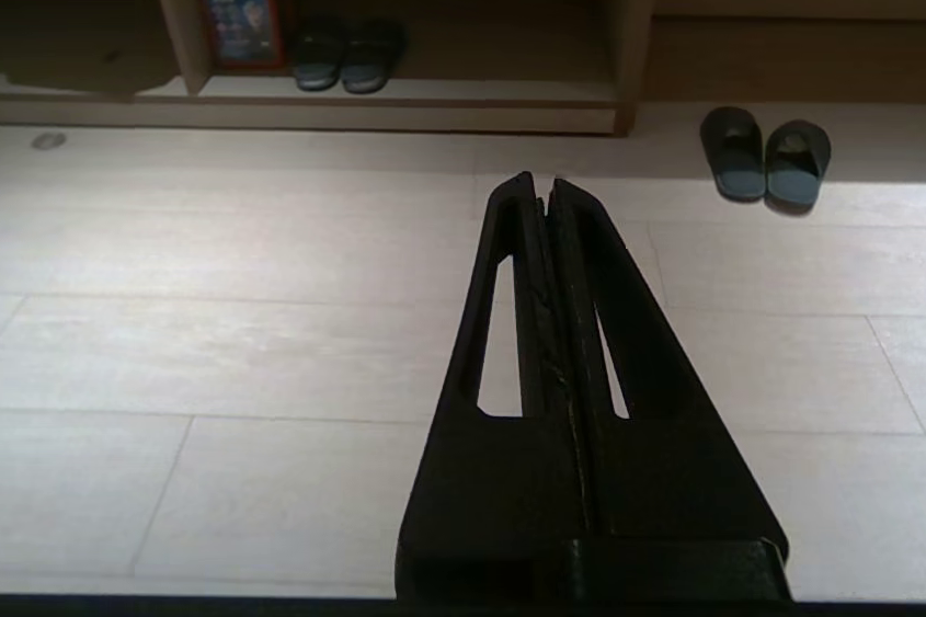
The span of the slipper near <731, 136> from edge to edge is 0.3 feet.
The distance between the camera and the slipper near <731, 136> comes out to 4.2 feet.
